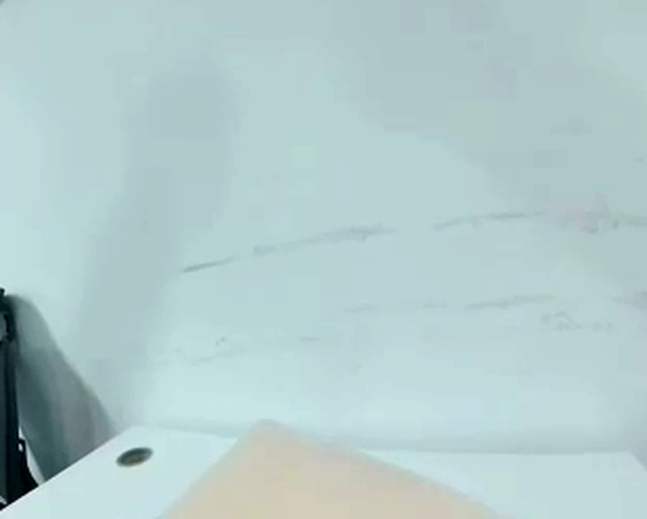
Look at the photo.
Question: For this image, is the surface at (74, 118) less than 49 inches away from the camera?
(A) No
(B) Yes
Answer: (B)

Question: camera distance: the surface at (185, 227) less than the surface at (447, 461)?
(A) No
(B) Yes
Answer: (A)

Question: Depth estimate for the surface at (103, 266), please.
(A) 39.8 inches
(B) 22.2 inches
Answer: (B)

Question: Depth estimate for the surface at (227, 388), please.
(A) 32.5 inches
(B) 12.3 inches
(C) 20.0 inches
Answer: (C)

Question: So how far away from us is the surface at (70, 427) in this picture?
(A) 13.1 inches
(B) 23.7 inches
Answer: (B)

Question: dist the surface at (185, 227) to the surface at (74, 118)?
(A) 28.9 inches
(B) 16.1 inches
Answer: (B)

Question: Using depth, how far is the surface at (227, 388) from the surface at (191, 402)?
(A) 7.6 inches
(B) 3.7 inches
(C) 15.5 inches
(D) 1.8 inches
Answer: (B)

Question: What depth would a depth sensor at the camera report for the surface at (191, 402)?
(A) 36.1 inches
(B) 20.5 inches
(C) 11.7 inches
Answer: (B)

